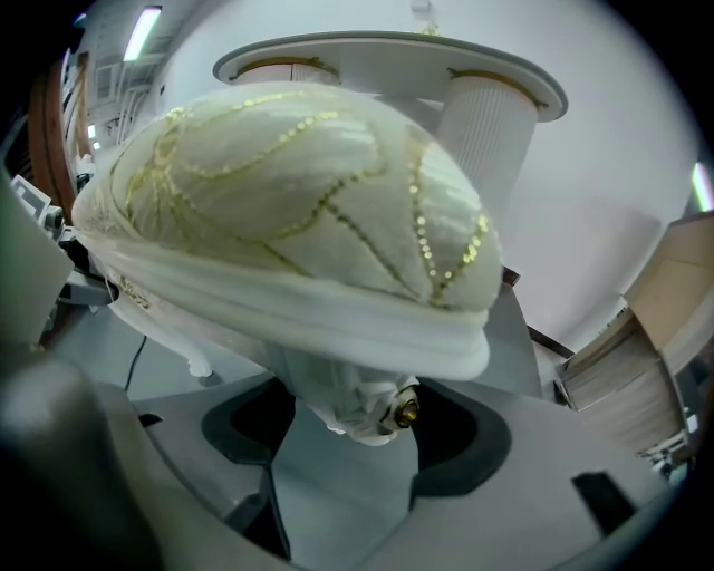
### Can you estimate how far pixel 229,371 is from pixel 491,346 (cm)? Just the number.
82.6

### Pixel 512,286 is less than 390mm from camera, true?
No

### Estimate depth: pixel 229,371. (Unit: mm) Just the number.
322

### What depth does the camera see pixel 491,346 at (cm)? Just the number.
50.8

